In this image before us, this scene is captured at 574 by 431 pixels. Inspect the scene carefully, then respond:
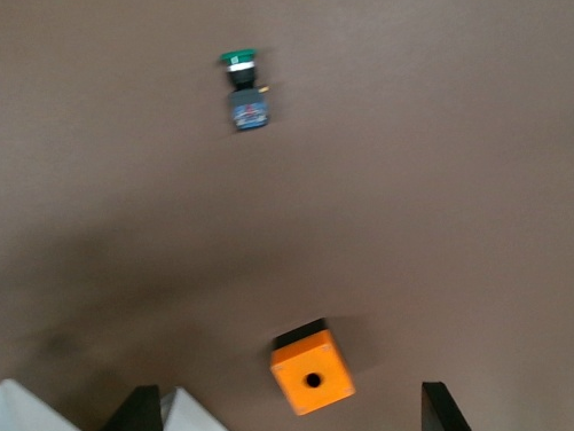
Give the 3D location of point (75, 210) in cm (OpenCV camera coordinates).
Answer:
(-24.4, -0.6, 53.0)

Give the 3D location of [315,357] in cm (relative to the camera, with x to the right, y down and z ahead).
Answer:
(3.3, 16.4, 50.7)

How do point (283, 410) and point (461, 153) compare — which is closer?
point (461, 153)

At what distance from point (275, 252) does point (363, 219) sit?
11.4 centimetres

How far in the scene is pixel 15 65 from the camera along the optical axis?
490 millimetres

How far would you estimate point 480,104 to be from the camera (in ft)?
1.609

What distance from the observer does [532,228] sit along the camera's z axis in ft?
1.729

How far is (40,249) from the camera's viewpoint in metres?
0.542

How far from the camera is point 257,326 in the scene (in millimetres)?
565

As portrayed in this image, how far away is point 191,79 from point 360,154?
0.662 ft

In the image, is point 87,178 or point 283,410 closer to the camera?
point 87,178

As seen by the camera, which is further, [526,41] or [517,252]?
[517,252]

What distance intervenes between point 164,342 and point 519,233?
1.534 ft

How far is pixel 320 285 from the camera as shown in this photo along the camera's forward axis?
550 millimetres

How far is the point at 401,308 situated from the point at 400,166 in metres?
0.183

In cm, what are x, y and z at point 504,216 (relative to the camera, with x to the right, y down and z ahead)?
(26.6, 0.0, 52.3)

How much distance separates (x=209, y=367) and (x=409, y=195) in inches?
13.30

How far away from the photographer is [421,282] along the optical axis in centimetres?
54.7

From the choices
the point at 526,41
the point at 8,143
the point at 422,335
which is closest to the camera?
the point at 526,41

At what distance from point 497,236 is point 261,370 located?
13.70 inches

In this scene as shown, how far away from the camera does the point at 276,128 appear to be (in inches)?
19.77

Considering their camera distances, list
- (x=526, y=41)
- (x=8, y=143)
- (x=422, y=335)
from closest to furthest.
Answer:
(x=526, y=41), (x=8, y=143), (x=422, y=335)

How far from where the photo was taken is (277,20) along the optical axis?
18.63 inches
